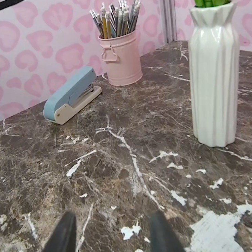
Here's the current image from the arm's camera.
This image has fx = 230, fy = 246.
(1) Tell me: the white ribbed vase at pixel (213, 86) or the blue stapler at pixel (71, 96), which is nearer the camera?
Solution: the white ribbed vase
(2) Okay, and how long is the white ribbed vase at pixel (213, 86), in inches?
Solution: 7.0 in
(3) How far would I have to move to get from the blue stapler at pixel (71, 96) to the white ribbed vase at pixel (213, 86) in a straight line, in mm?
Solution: 291 mm
